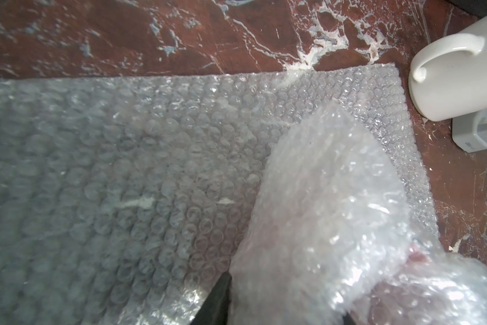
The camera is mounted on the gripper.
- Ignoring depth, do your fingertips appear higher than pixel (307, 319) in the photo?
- yes
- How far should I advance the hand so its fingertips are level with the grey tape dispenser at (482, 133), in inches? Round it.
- about 7 inches
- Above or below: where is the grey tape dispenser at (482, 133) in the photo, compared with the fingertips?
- above
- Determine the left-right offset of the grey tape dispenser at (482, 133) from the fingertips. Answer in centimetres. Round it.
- 28 centimetres to the right
